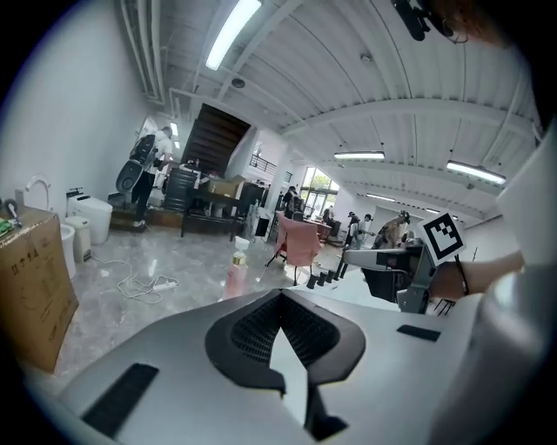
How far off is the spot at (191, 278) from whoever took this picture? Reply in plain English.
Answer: Looking through the camera, the spot at (191, 278) is about 3.9 feet away.
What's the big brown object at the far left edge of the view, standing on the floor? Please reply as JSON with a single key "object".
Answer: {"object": "cardboard box"}
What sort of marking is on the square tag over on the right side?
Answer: A black-and-white blocky marker pattern
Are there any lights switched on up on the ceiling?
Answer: Yes, several long ceiling lights are glowing.
